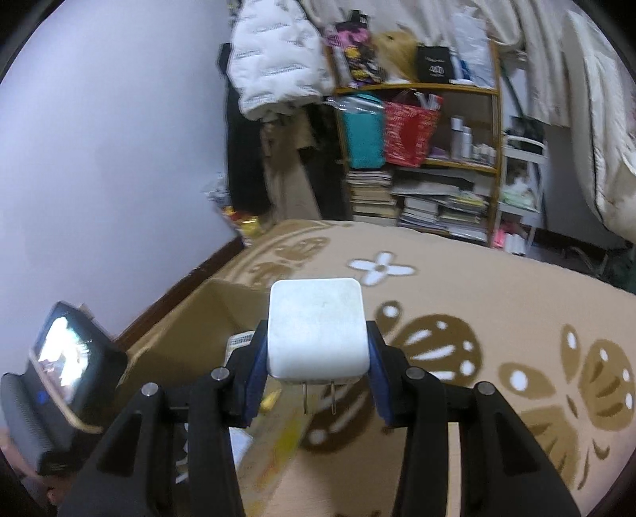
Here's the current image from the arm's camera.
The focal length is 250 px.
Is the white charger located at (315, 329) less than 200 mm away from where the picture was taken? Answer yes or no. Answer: yes
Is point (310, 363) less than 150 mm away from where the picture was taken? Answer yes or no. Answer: yes
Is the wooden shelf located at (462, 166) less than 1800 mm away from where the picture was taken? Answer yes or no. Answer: yes
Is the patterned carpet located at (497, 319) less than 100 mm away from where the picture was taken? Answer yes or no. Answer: no
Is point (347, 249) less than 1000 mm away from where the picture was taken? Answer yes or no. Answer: yes
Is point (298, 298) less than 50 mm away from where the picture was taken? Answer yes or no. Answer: no
